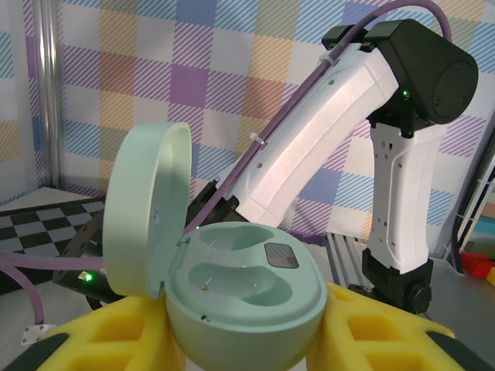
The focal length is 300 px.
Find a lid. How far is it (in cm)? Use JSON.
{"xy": [148, 187], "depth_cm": 5.6}
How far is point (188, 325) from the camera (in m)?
0.061
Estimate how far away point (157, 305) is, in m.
0.070
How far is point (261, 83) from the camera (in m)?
0.685
